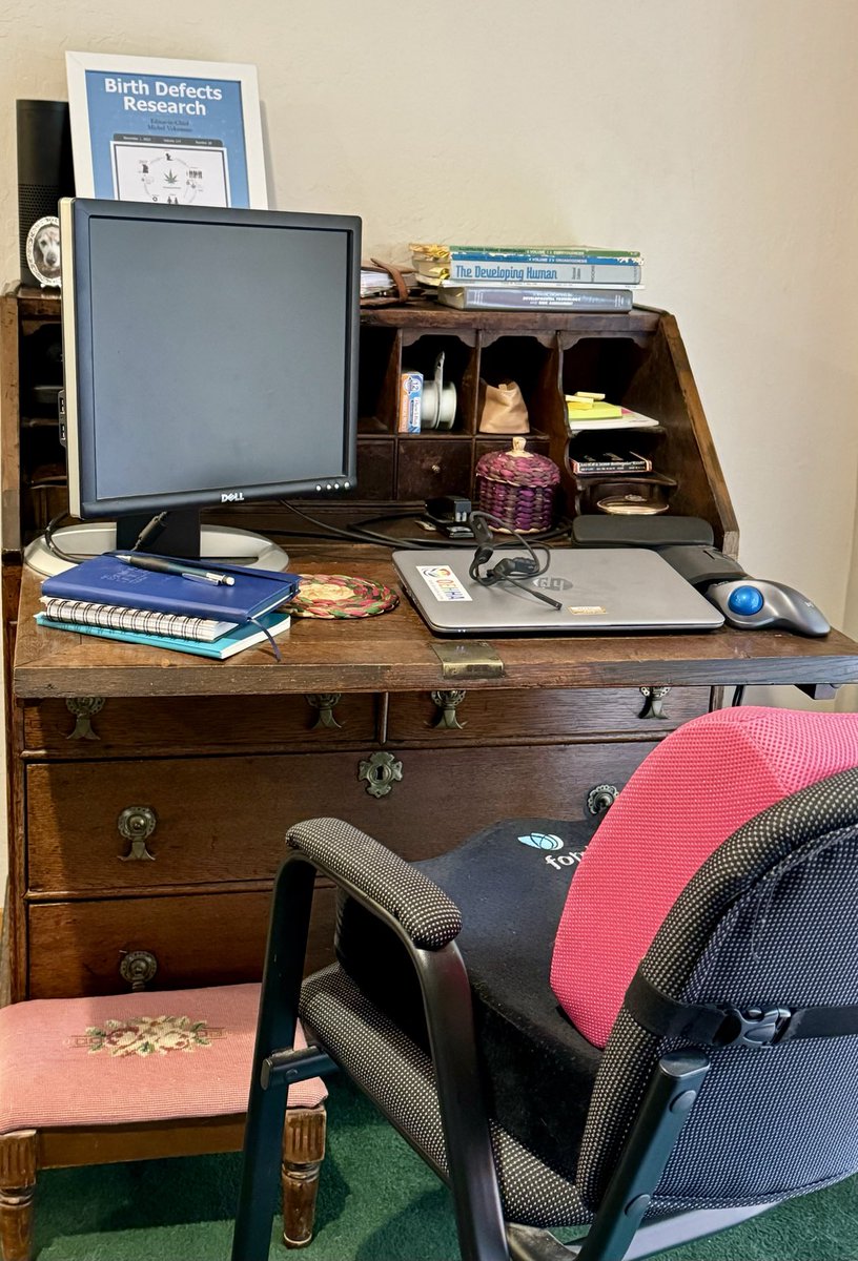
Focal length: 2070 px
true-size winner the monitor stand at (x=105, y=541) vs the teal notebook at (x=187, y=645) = The monitor stand
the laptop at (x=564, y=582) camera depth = 7 ft
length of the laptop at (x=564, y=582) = 1 ft
